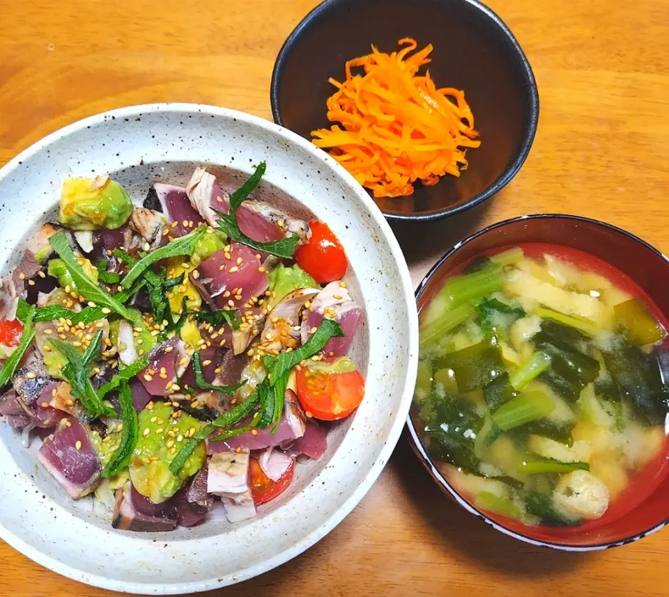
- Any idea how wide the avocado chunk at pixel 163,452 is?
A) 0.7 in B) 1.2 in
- B
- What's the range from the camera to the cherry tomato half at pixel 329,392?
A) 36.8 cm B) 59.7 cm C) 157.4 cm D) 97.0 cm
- A
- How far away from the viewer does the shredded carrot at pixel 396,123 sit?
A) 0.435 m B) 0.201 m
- A
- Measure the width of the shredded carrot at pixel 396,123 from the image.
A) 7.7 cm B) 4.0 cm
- A
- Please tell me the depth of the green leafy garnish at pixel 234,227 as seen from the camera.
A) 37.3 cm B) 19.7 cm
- A
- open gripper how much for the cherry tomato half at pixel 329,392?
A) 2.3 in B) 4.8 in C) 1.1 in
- C
